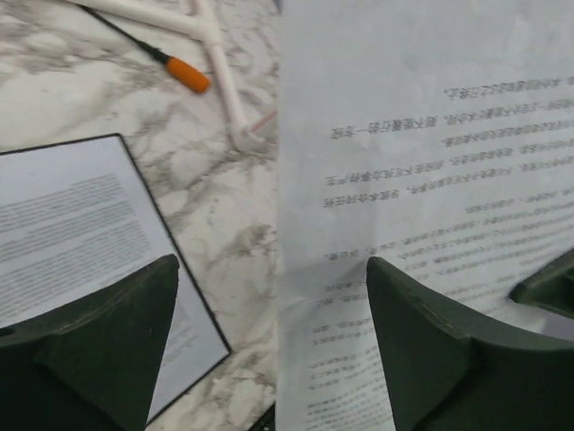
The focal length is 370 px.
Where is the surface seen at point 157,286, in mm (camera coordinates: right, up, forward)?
(-44, -24, 125)

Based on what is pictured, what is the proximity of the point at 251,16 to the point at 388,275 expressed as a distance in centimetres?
73.6

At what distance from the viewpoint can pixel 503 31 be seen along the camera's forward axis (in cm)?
12.5

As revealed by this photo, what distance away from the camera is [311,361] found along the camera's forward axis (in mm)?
181

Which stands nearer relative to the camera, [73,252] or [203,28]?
[73,252]

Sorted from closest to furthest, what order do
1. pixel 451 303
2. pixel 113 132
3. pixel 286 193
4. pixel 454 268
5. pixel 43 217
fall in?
pixel 451 303 → pixel 286 193 → pixel 454 268 → pixel 43 217 → pixel 113 132

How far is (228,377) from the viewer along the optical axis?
450mm

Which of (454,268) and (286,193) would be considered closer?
(286,193)

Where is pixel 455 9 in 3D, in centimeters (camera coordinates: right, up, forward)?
(5.4, 6.5, 11.7)

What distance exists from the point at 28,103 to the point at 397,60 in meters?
0.418

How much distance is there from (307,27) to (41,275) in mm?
357

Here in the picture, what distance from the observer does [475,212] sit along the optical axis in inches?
6.39

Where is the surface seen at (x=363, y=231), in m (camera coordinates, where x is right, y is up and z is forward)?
(0.030, -0.006, 0.144)

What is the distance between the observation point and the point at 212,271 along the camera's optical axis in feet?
1.580

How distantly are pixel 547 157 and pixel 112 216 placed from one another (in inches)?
15.69

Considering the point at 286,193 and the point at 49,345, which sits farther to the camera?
the point at 286,193

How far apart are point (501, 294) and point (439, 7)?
0.159 m

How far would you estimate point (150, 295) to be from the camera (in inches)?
4.67

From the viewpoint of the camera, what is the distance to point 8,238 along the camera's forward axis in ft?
1.111

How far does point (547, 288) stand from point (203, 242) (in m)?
0.379

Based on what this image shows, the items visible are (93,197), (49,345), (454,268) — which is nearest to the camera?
(49,345)

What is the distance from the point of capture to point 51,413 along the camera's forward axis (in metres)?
0.070

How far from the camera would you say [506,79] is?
0.133 m
